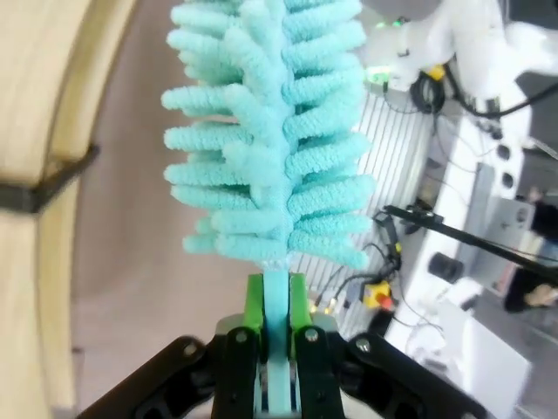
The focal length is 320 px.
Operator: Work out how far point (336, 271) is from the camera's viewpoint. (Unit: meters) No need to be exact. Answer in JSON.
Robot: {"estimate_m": 0.97}
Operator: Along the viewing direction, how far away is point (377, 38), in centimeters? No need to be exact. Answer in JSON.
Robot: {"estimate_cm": 67}
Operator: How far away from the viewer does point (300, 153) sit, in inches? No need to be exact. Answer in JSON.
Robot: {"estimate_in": 4}
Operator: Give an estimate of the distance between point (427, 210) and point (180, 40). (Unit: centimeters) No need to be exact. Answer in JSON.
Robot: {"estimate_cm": 100}
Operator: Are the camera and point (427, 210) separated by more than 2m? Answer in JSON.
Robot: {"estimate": false}
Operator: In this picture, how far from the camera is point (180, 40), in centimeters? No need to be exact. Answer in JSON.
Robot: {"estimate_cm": 10}
